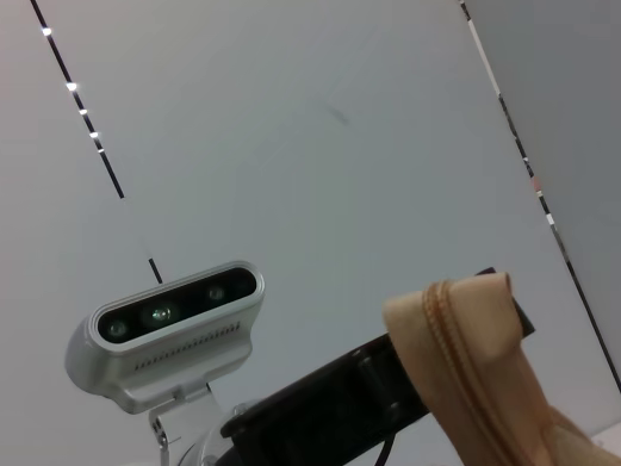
### What's the depth to the spot at pixel x=582, y=365, in metres? A rough figure will do. Format: JSON
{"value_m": 0.82}

### Work out how far the spot at pixel x=323, y=216 is from the camera's viewpoint. Measure in metres. A rough figure will do. Format: JSON
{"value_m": 0.77}

### How far apart, point to point, are the spot at pixel x=345, y=2 and the spot at pixel x=473, y=24, in metres? A rough figure will do. Format: JSON
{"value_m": 0.14}

### I'd like the distance from the camera to the spot at pixel x=376, y=274. Measure in metres. A rough figure will do. Format: JSON
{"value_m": 0.78}

